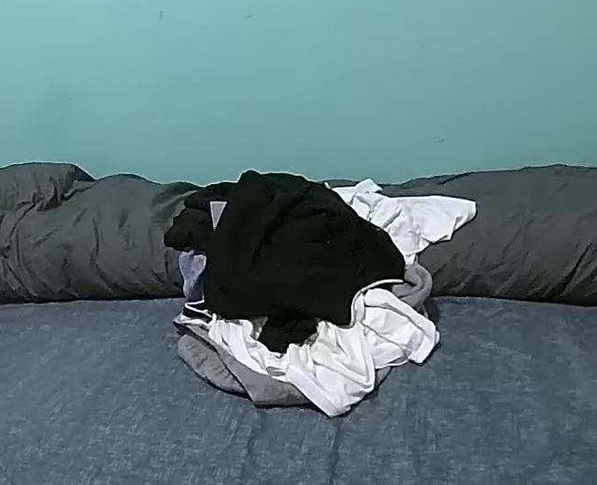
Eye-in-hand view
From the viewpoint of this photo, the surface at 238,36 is 1.31 meters away.
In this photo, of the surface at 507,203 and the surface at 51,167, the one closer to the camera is the surface at 507,203.
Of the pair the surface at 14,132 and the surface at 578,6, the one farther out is the surface at 14,132.
